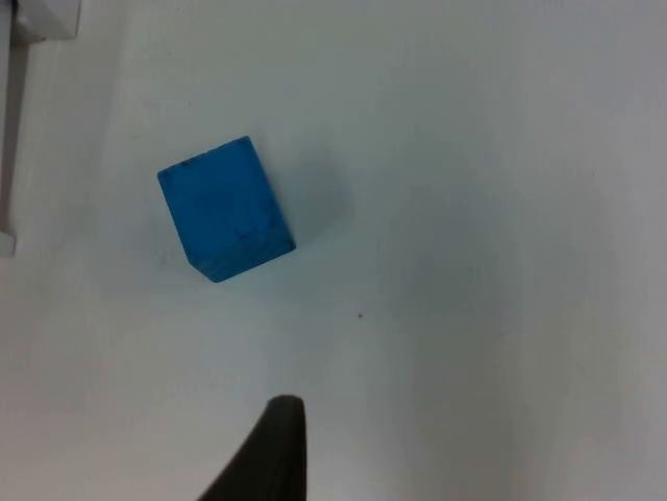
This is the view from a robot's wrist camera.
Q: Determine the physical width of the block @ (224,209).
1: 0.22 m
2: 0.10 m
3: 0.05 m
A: 3
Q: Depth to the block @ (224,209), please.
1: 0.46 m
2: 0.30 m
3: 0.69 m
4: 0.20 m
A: 2
